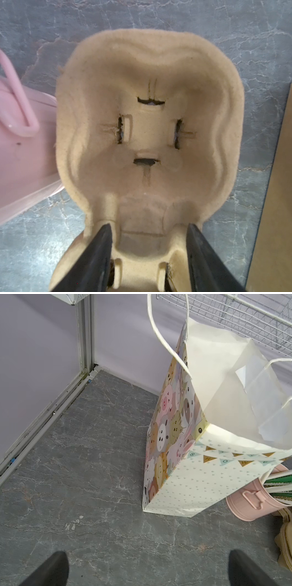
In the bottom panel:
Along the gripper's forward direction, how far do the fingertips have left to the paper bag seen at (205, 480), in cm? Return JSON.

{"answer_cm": 16.7}

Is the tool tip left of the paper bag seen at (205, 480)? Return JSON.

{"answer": true}

